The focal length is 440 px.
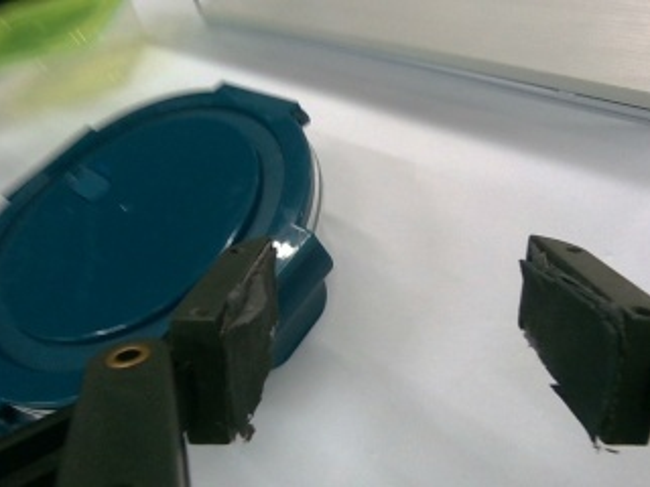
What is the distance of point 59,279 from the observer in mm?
164

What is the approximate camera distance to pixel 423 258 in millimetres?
206

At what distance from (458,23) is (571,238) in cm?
17.0

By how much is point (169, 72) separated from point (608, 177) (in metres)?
0.341

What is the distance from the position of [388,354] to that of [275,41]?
0.283m

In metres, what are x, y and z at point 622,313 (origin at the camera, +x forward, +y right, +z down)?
(0.065, 0.047, 0.011)

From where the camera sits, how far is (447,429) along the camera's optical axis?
0.527ft

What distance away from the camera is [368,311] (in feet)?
0.653

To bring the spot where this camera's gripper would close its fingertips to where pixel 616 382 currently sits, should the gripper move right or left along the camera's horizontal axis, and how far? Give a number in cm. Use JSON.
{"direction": "right", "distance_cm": 2.8}

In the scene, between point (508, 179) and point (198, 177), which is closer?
point (198, 177)

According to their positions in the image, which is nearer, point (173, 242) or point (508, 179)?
point (173, 242)

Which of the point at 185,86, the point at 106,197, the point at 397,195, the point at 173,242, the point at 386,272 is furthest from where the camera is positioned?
the point at 185,86

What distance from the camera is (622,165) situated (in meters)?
0.201

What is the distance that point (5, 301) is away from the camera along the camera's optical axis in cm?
16.6

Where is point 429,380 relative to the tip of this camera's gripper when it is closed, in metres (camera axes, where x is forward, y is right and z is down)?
(0.062, 0.023, 0.048)

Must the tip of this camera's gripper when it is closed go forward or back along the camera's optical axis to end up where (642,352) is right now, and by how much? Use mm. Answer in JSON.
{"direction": "back", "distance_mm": 47}

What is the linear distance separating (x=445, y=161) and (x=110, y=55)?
35.6cm

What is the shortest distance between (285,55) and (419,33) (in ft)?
0.362

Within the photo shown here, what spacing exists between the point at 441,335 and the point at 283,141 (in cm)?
10.3

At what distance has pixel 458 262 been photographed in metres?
0.199

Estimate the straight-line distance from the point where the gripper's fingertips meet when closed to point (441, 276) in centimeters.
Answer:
9.3

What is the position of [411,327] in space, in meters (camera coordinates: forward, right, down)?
(0.188, 0.038, 0.036)

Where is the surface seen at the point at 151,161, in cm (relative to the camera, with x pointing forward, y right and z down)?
(19.1, -7.2, -3.4)

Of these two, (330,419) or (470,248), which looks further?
(470,248)

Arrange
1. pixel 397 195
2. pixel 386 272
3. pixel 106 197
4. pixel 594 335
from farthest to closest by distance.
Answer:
pixel 397 195, pixel 386 272, pixel 106 197, pixel 594 335

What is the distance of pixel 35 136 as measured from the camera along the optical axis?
14.96 inches

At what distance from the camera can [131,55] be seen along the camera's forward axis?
0.420m
